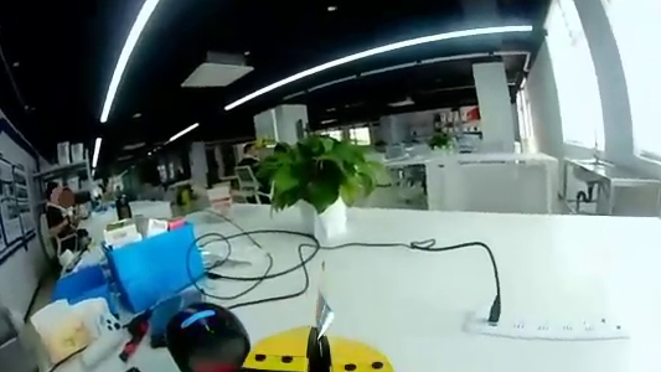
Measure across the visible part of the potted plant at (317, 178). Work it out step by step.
Physical size ≈ 26.0 cm
Edge pixels: (275, 150), (352, 202)
Apparent size = sqrt((352 - 275)^2 + (202 - 150)^2) = 93 px
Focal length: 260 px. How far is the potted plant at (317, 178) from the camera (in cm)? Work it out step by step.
Distance from the camera = focal length * physical size / apparent size = 260 * 26.0 / 93 = 72.7 cm
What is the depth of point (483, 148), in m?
4.439
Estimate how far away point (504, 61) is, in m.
3.680
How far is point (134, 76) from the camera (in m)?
2.856
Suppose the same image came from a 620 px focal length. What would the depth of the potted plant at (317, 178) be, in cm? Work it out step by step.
Distance from the camera = focal length * physical size / apparent size = 620 * 26.0 / 93 = 173.3 cm
